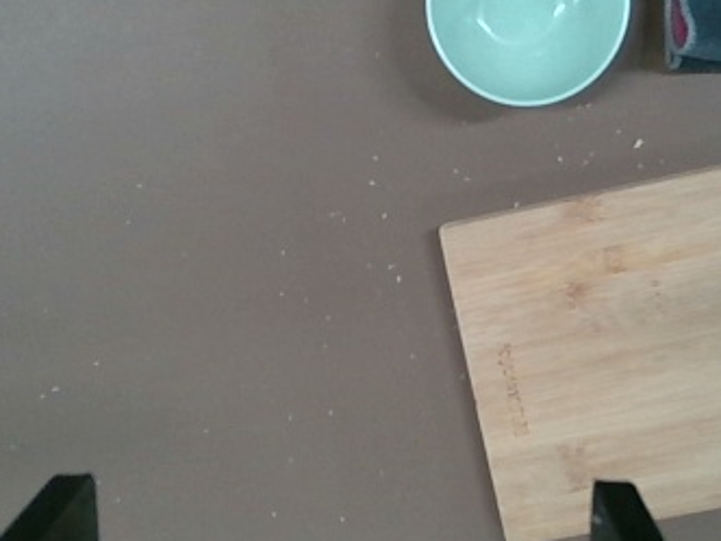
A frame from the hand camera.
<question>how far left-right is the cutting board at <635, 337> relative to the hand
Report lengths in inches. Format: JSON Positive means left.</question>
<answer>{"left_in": -6.6}</answer>
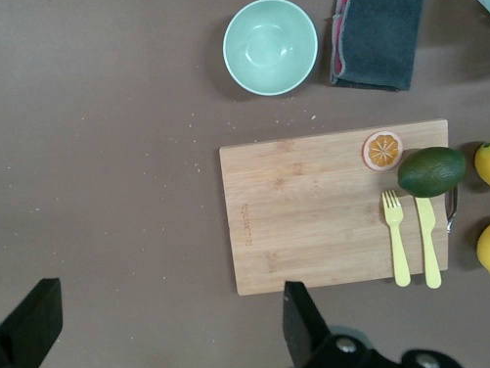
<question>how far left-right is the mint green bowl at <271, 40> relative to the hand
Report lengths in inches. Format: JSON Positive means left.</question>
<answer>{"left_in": -4.3}</answer>
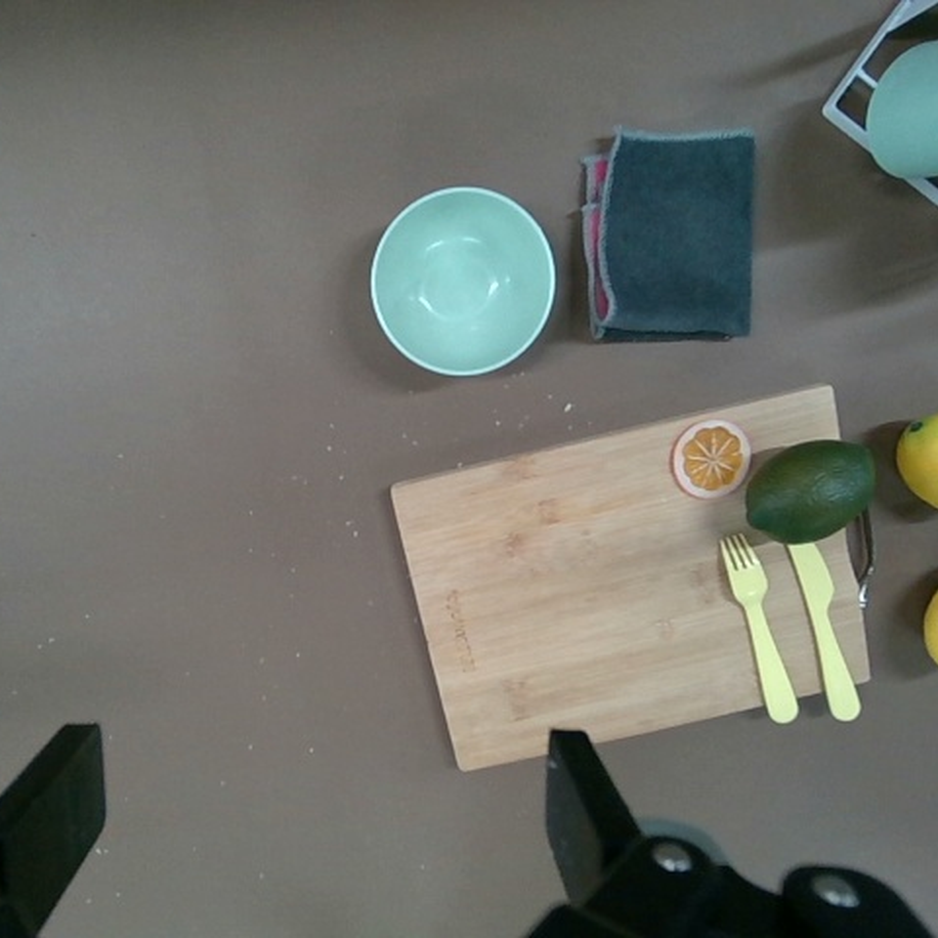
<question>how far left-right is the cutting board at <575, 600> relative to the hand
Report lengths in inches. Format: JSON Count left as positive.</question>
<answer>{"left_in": -6.3}</answer>
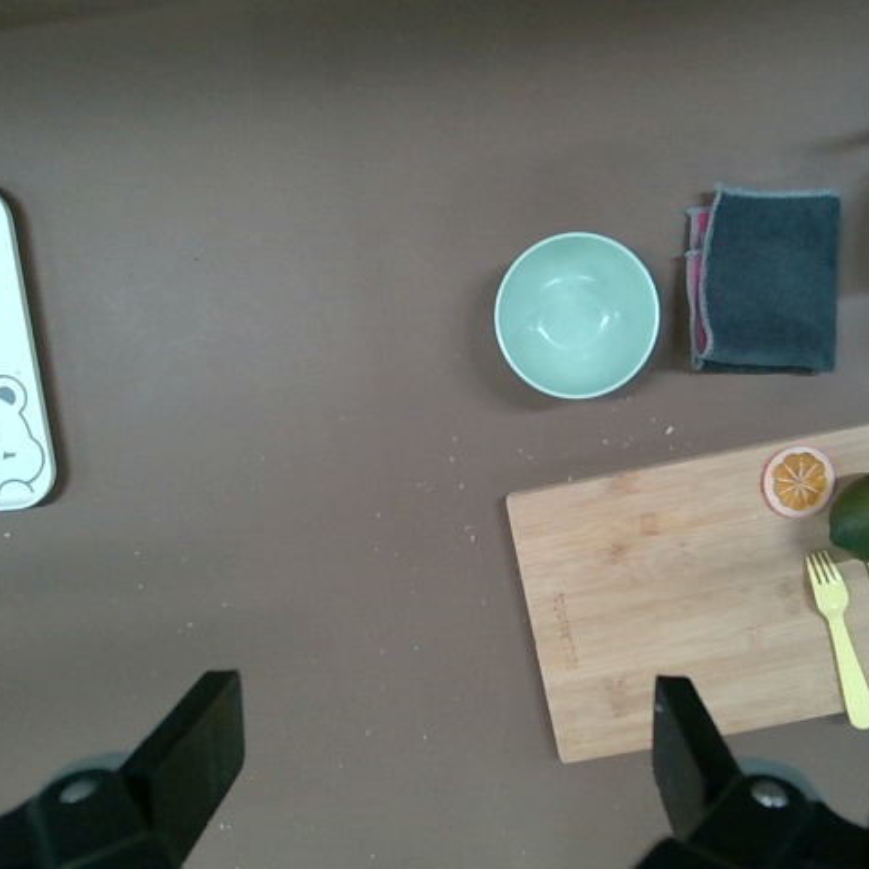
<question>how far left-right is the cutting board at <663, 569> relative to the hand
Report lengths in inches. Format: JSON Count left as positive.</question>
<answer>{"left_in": -5.8}</answer>
